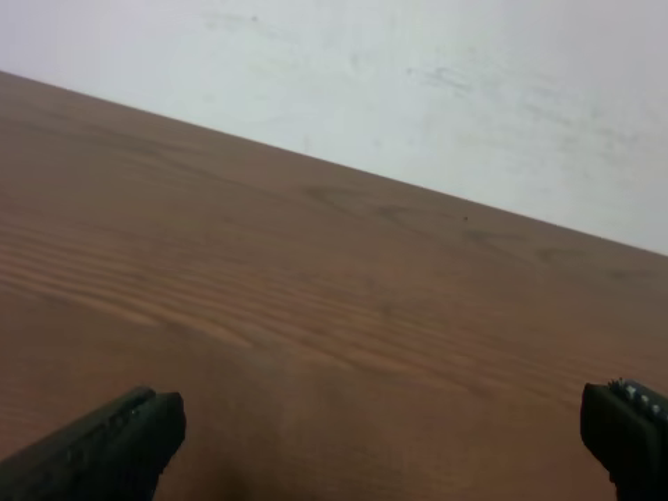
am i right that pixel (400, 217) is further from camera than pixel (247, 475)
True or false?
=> True
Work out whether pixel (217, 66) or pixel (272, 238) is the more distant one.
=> Pixel (217, 66)
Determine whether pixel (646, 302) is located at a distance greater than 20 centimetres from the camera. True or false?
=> True
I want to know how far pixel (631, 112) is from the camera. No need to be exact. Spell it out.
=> Fifty-three centimetres
